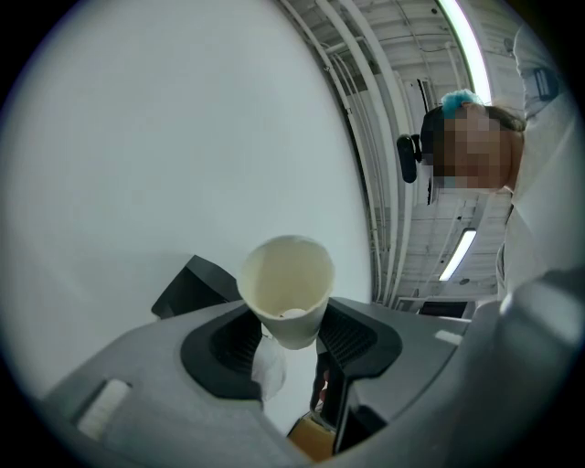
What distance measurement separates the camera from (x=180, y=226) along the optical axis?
0.550 feet

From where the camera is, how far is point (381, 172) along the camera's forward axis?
4.407 ft

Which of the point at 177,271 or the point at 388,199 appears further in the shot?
the point at 388,199

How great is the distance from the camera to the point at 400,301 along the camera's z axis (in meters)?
3.014

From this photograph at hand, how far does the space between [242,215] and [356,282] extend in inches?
48.54

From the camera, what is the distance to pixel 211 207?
208mm

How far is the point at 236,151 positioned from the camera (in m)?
0.243

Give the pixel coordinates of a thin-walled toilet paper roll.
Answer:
(285, 279)

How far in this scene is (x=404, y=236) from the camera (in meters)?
1.648

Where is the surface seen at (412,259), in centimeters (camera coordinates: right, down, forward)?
(246.2, 53.0, 230.3)

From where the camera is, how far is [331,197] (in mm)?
657

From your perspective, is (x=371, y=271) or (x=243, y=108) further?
(x=371, y=271)

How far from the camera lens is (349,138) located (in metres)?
1.238

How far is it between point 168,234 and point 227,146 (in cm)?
18.9

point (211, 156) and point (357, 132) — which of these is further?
point (357, 132)

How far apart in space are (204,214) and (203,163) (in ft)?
0.286

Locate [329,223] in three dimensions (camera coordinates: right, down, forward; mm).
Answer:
(168, -47, 626)

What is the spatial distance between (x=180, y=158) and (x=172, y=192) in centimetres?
5.6
